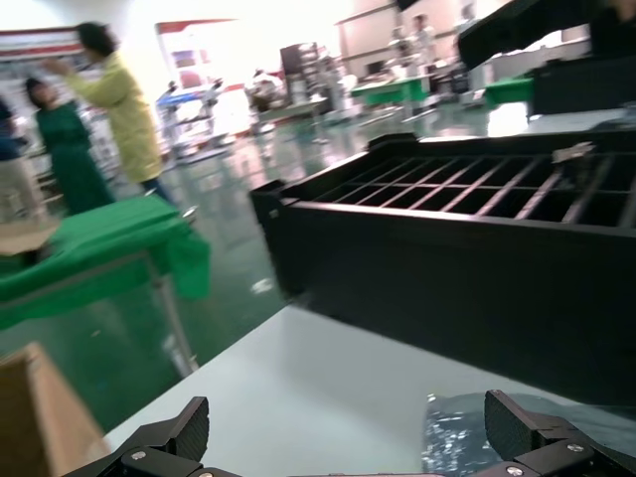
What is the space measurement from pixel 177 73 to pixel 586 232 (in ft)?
22.298

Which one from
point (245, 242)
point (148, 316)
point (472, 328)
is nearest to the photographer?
point (472, 328)

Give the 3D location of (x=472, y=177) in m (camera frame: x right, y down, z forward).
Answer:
(0.213, -0.081, 0.530)

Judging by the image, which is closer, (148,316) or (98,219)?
(98,219)

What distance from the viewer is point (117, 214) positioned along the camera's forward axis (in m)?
1.180

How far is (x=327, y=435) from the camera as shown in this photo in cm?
32.9

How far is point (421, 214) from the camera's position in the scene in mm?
347

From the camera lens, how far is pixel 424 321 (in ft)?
1.271

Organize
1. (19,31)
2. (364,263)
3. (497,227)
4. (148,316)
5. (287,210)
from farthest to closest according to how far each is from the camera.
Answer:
(19,31) > (148,316) > (287,210) > (364,263) > (497,227)

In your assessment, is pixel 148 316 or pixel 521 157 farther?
pixel 148 316

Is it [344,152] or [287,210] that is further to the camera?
[344,152]

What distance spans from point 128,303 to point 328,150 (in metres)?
3.613

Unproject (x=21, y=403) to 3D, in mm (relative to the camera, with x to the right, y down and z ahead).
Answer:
(-179, 101, 234)

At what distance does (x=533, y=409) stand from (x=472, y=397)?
0.047 metres

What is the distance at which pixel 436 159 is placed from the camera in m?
0.623

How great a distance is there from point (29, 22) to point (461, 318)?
248.32 inches

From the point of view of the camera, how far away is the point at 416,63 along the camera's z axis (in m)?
5.991

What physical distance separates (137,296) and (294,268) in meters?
2.039

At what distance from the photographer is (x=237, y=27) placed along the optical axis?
21.527 feet

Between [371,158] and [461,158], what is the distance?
0.472 feet

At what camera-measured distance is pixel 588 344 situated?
28.7cm

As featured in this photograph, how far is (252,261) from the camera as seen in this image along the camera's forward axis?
8.189 feet

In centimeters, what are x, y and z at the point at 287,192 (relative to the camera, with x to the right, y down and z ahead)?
(-3.9, -6.0, 53.0)
